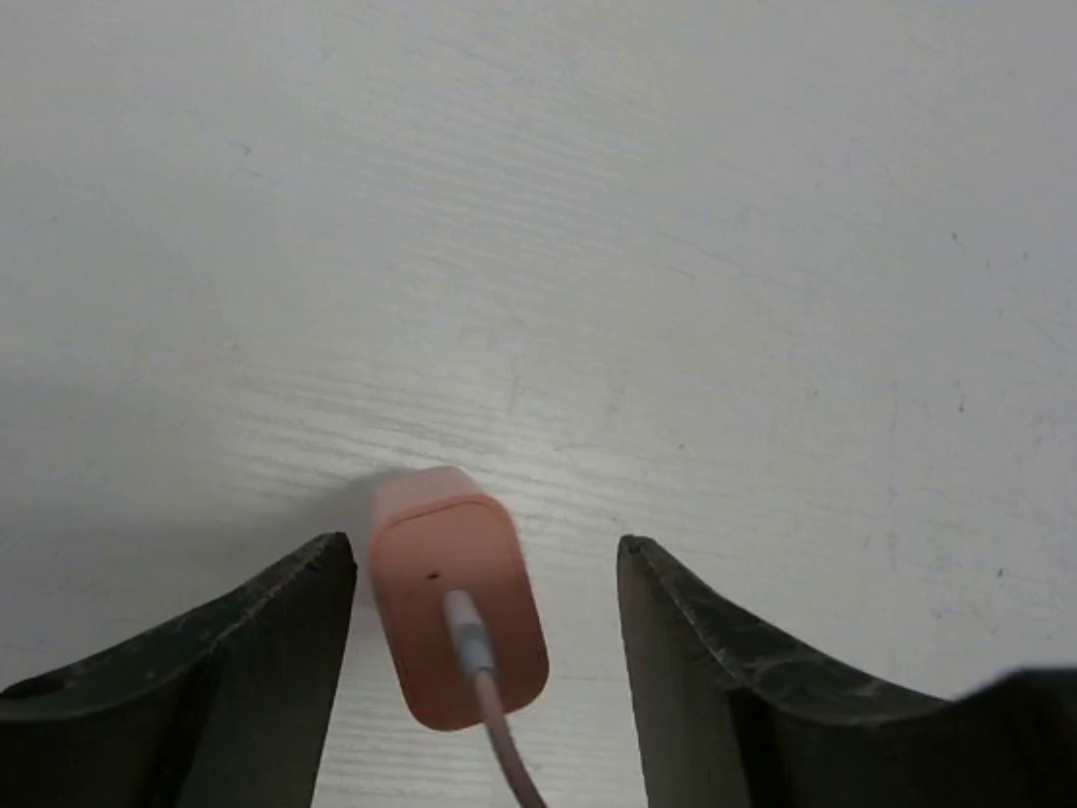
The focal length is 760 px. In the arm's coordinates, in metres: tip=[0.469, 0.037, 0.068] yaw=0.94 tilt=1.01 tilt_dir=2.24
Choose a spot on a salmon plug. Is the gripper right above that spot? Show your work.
Salmon plug: at (460, 616)
Going straight down, the gripper lands at: (482, 553)
Offset right in the picture ≈ -0.010 m
Offset up in the picture ≈ -0.010 m
Picture right, in the arm's axes = (cos(yaw), sin(yaw)) = (cos(0.94), sin(0.94)) = (0.590, 0.808)
Picture up, in the arm's axes = (-sin(yaw), cos(yaw)) = (-0.808, 0.590)
Move = offset right · picture right + offset up · picture up = -0.010 · (0.590, 0.808) + (-0.010) · (-0.808, 0.590) = (0.002, -0.014) m
Target = tip + move = (0.469, 0.037) + (0.002, -0.014) = (0.471, 0.023) m
Length of the move = √(0.002² + (-0.014)²) = 0.014 m
Lined up (within 0.02 m)? 0.014 < 0.02, so yes
